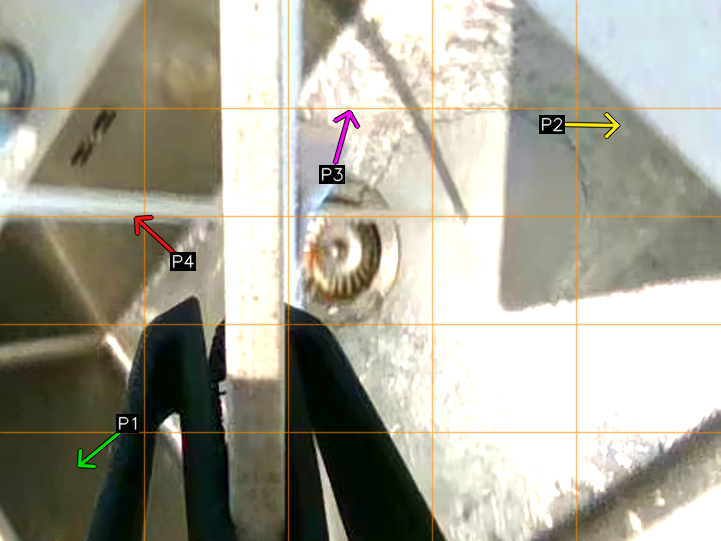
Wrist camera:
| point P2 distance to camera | 65.5 cm |
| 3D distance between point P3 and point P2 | 21.3 cm |
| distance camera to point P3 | 78.3 cm |
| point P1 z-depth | 80.4 cm |
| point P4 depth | 74.9 cm |
